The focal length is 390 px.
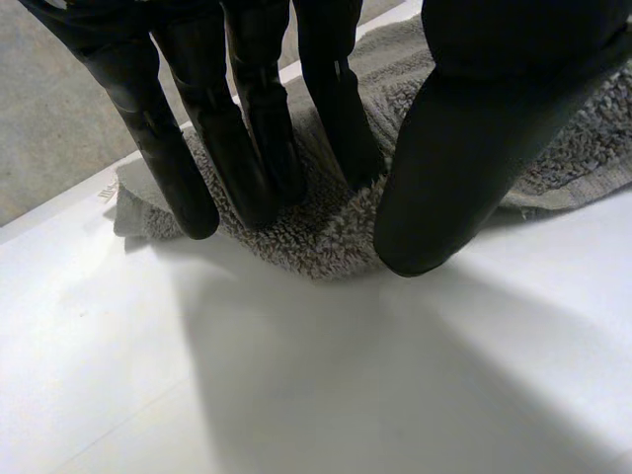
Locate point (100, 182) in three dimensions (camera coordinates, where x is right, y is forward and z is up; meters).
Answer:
(-0.300, 0.534, 0.081)

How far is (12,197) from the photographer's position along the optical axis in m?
0.543

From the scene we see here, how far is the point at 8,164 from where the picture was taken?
528 millimetres

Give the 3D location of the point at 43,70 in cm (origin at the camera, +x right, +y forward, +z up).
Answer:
(-36.2, 50.9, 22.5)

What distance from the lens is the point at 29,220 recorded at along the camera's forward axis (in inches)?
19.91

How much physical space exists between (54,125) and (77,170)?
0.215ft

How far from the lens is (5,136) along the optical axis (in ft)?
1.694

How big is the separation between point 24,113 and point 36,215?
0.140 metres

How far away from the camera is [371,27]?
0.639 meters

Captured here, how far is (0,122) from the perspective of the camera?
1.671ft

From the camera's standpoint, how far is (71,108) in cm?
53.6

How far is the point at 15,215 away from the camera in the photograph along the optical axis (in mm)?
550

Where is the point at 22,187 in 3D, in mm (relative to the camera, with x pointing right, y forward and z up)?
(-417, 544, 75)

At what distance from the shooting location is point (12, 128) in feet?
1.694
